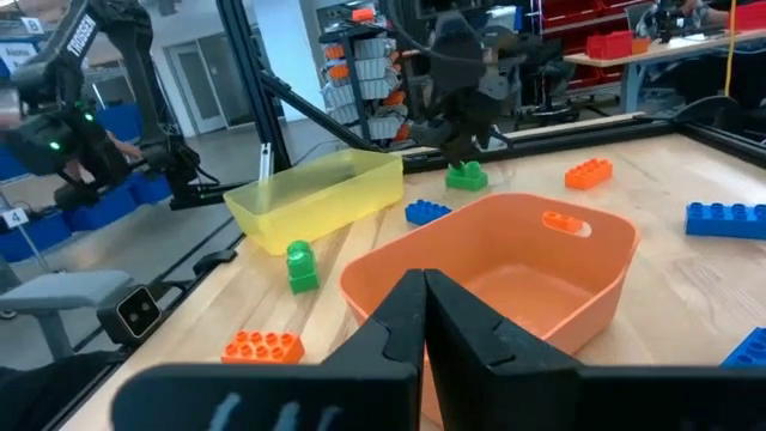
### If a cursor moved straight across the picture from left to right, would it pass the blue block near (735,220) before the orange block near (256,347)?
no

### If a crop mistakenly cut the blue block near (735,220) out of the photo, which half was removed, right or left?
right

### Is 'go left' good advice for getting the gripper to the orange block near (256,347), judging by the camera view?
yes

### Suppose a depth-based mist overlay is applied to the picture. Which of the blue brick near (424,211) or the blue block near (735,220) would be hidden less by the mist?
the blue block

